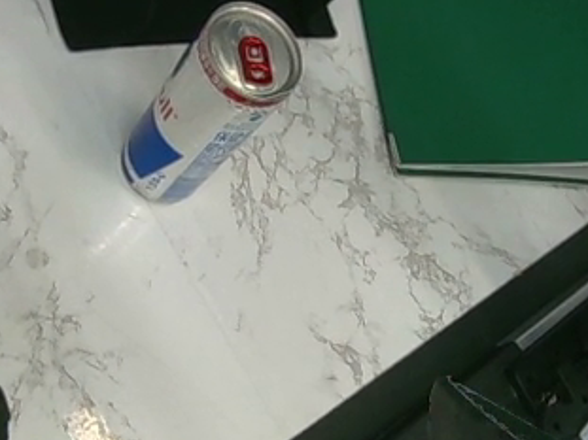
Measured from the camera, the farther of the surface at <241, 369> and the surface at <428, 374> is the surface at <428, 374>.
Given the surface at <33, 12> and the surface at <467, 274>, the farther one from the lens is the surface at <467, 274>.
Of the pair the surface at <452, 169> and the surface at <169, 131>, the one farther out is the surface at <452, 169>.
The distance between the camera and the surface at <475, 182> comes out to 23.8 inches.
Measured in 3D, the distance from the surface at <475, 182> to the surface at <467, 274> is 3.2 inches.
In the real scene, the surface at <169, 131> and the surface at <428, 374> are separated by 10.1 inches, point to point.
